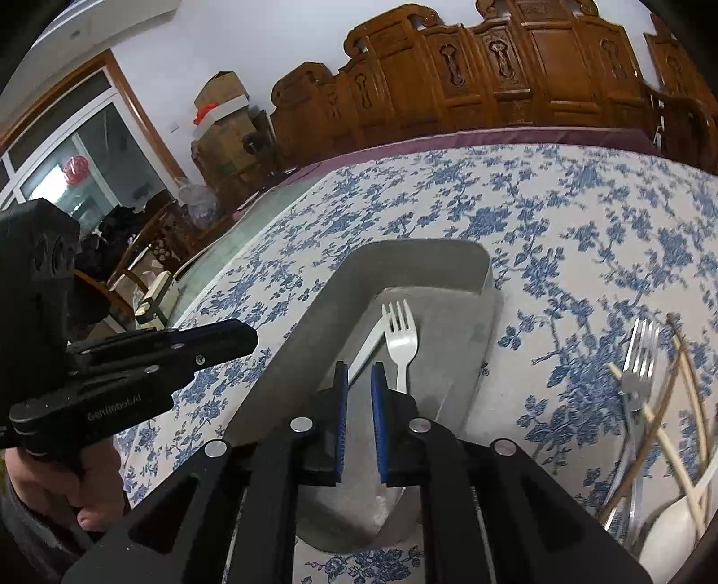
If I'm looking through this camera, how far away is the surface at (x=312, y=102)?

130.0cm

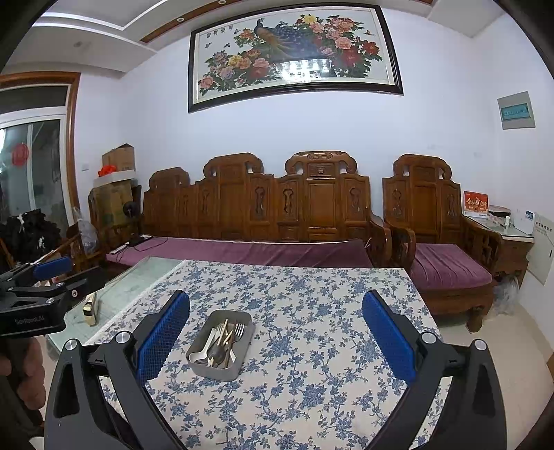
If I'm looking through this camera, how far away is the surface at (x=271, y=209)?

159.1cm

